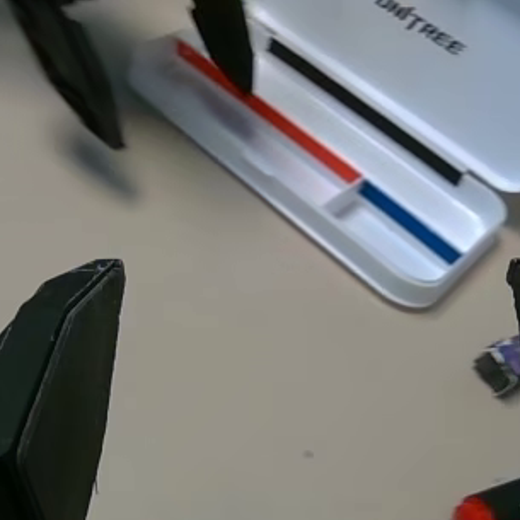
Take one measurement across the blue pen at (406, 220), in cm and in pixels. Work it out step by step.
Actual size ≈ 5.7 cm
Edge pixels: (362, 185), (456, 259)
Apparent size = √((456 − 362)² + (259 − 185)²) = 120 px
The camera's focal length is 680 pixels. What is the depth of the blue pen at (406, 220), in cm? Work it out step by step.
Distance from the camera = focal length × actual size ÷ apparent size = 680 × 5.7 ÷ 120 = 32.3 cm
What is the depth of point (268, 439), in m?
0.24
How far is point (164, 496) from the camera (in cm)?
21.9
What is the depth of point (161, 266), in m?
0.28
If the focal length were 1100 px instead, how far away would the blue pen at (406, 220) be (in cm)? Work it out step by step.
Distance from the camera = focal length × actual size ÷ apparent size = 1100 × 5.7 ÷ 120 = 52.2 cm
